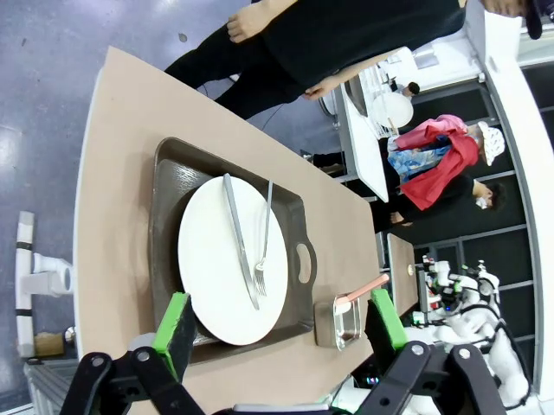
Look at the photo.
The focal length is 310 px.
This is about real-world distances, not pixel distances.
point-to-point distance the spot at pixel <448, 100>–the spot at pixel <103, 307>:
5451 mm
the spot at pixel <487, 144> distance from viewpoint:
1665 mm
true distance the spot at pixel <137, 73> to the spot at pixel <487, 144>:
2024 mm
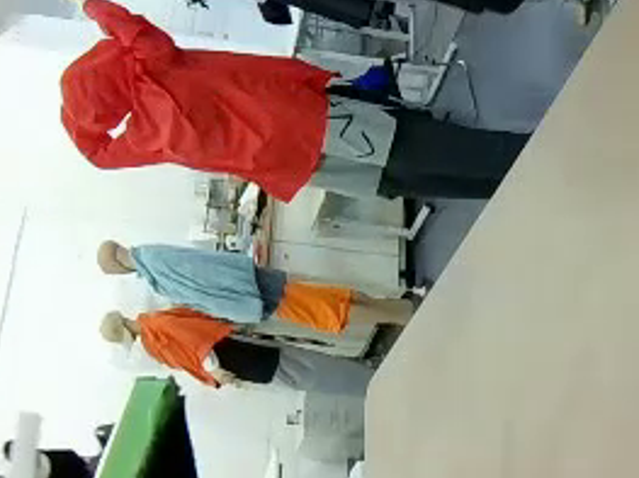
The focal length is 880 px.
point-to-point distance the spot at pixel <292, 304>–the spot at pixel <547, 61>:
1912 mm
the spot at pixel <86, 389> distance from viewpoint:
5371 mm
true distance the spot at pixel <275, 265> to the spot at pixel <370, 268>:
531 mm
